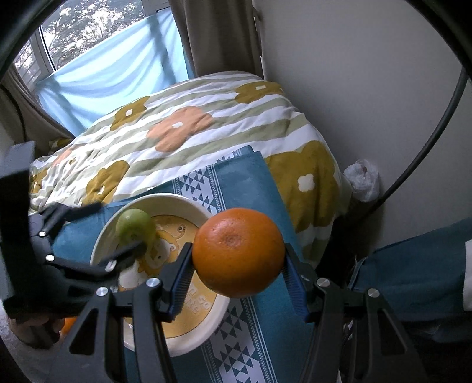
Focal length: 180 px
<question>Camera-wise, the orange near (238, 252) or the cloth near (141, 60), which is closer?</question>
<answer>The orange.</answer>
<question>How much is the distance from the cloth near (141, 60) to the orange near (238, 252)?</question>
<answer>148.1cm.</answer>
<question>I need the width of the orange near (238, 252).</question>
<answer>5.3cm.</answer>
